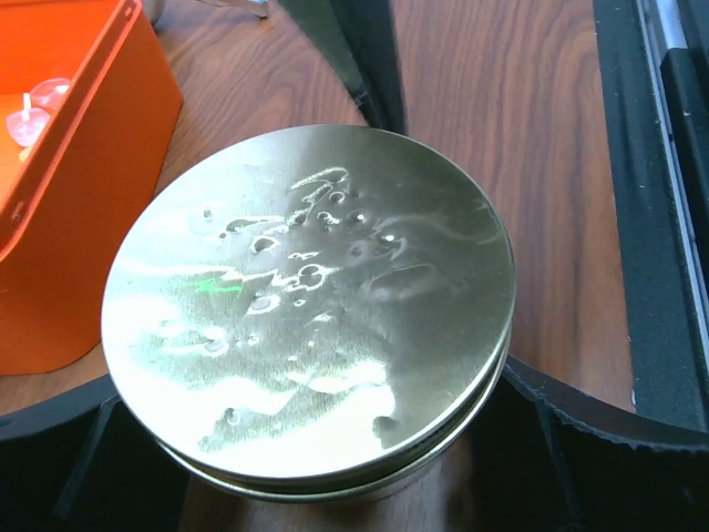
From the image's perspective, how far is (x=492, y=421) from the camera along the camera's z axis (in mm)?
111

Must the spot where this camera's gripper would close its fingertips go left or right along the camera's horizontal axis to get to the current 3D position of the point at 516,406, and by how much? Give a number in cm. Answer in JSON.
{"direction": "right", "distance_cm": 4.2}

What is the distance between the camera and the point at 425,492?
129 mm

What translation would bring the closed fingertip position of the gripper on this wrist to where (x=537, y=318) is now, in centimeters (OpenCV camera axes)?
(7.3, -0.6, 1.1)

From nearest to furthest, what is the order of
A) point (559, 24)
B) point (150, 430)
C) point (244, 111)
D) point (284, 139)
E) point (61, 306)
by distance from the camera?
point (150, 430) < point (284, 139) < point (61, 306) < point (244, 111) < point (559, 24)

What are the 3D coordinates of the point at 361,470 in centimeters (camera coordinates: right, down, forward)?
(0.0, 3.1, 6.7)

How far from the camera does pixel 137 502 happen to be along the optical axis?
93 millimetres

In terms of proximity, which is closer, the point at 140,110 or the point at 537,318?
the point at 537,318

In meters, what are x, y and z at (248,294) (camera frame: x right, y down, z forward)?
(-0.022, 0.005, 0.083)

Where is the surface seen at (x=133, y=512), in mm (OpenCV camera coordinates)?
(-49, 52, 91)

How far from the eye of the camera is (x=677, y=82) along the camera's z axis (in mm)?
230

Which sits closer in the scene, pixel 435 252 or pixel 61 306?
pixel 435 252

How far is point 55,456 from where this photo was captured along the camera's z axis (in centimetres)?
6.8

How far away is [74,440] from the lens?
0.072 m

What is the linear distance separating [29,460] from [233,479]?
0.096 ft

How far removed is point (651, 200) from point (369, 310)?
0.187 metres

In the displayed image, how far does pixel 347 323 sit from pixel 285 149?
0.048 meters

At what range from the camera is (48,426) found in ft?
0.230

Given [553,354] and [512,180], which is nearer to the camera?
[553,354]

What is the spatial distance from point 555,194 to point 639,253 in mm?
42

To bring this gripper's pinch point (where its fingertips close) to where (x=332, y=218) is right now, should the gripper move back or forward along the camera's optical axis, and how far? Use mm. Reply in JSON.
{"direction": "back", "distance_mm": 57}

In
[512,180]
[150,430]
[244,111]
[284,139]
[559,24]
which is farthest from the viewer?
[559,24]

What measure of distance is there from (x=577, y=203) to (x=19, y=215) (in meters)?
0.208

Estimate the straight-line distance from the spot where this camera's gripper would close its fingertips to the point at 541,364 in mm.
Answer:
71

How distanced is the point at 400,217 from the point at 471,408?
4.0cm

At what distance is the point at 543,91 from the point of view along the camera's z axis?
0.236m

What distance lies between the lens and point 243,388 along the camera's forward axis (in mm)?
73
